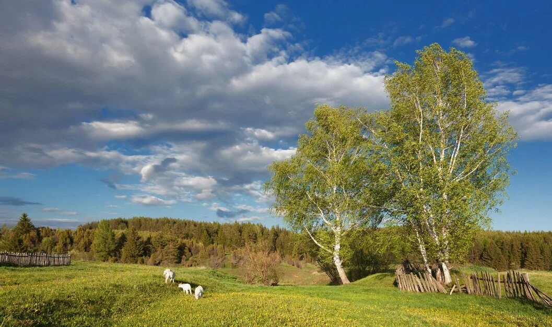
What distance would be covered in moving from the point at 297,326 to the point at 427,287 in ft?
56.9

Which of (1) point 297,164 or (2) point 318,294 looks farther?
(1) point 297,164

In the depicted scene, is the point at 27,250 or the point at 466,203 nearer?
the point at 466,203

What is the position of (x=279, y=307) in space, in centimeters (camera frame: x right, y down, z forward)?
(17, 671, 1425)

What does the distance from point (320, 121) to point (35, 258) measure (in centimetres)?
3665

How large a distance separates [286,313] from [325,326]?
2245mm

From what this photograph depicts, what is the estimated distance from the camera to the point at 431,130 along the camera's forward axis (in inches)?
1137

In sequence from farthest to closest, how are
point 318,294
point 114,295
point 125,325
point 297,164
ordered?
point 297,164
point 318,294
point 114,295
point 125,325

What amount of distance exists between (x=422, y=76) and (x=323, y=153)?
520 inches

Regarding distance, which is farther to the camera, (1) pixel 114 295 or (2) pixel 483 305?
(2) pixel 483 305

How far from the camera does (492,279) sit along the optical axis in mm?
19891

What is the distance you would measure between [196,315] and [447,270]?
22.1 m

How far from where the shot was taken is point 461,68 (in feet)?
91.5

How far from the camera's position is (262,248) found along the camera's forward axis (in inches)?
1531

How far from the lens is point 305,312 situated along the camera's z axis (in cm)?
1352

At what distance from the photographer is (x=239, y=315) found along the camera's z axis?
12.3m

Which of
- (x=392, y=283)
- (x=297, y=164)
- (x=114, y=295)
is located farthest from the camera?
(x=297, y=164)

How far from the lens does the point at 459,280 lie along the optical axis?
24109 millimetres

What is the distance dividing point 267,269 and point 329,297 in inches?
639

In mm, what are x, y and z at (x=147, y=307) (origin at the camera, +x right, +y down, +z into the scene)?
(-5882, 6561, 13938)

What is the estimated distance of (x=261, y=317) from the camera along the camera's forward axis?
12.1 m

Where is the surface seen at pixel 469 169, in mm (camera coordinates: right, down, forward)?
(17119, 532, 27078)

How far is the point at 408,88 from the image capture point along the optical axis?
2997 centimetres
